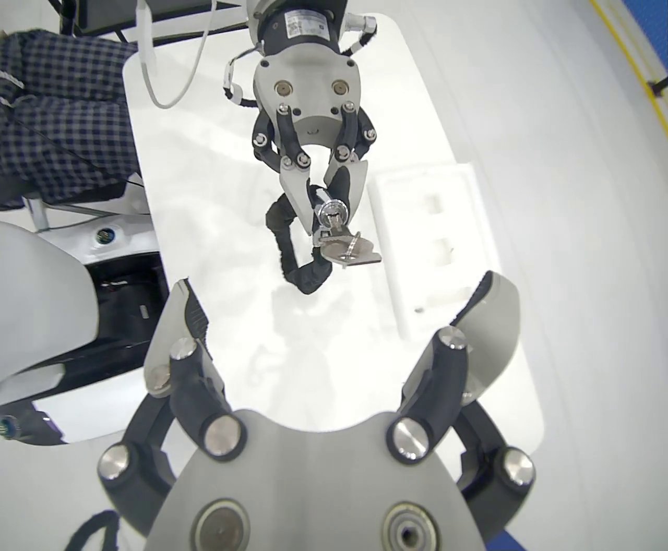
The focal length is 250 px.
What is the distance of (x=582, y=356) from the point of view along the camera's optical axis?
3.792 feet

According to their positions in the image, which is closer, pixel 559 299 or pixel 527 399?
pixel 527 399

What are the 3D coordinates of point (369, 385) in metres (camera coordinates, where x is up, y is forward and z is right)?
(-0.215, 0.443, 0.072)

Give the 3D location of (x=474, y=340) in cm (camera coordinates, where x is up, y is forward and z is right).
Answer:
(-2.6, 8.4, 5.0)

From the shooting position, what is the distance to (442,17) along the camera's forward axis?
1.272 metres

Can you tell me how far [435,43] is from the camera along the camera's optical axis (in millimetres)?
1242

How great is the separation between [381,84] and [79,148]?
0.648 metres

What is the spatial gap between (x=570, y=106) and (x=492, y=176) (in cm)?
80.9

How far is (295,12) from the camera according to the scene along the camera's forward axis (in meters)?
0.164

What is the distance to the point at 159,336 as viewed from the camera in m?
0.090

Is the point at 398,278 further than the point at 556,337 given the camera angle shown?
No

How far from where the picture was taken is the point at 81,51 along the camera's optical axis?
488 mm

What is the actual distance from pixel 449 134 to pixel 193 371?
145.2cm

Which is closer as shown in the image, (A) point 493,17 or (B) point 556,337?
(B) point 556,337

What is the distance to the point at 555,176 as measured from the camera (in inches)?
49.62

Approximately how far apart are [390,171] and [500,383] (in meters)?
0.465

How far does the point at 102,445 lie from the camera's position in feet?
2.922

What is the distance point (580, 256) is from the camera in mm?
1226

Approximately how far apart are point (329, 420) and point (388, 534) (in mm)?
443

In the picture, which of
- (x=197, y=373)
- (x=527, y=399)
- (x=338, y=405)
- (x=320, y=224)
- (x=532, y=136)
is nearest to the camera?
(x=197, y=373)

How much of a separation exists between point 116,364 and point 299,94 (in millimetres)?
846

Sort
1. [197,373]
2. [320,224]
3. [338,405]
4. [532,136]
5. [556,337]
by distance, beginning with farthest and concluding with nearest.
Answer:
[532,136] > [556,337] > [338,405] > [320,224] > [197,373]

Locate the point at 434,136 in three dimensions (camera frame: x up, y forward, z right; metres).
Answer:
(0.268, 0.506, 0.220)
